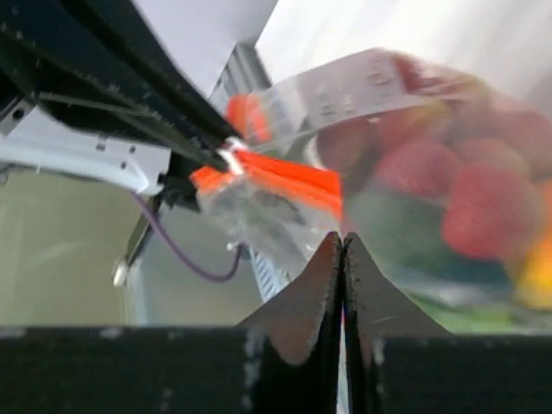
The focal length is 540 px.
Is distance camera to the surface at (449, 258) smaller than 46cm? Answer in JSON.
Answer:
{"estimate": true}
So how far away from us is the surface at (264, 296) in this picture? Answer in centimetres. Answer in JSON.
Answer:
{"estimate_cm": 66.1}
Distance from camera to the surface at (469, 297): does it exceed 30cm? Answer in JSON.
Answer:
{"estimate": false}
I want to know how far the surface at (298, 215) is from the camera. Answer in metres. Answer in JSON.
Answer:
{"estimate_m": 0.222}
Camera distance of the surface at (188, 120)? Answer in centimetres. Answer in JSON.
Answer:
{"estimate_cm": 23.2}
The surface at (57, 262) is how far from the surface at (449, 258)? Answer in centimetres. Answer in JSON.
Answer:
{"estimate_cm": 183.0}
